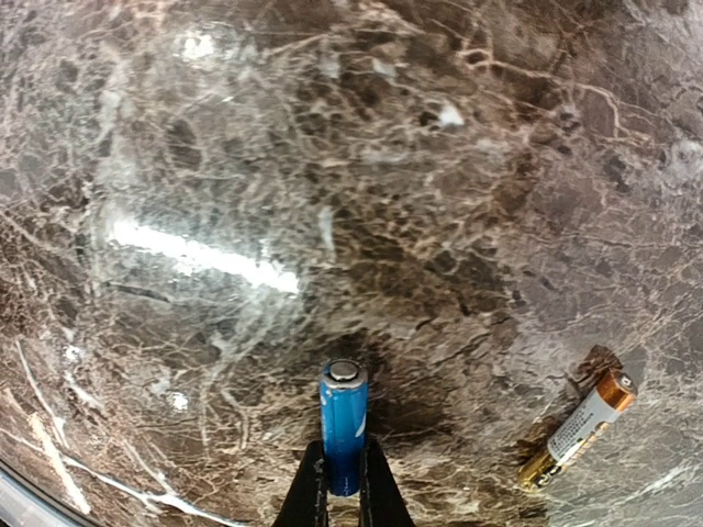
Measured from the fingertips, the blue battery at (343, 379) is 34 mm away.
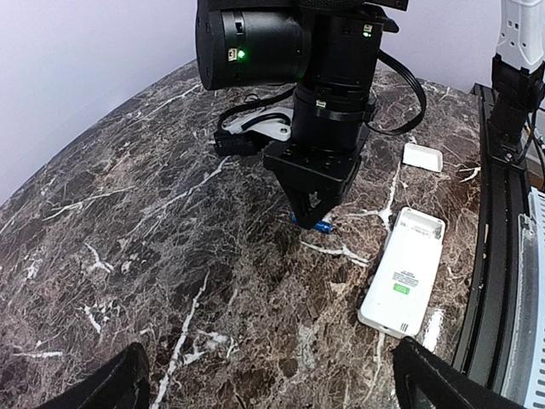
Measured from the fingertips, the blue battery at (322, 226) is 212 mm away.
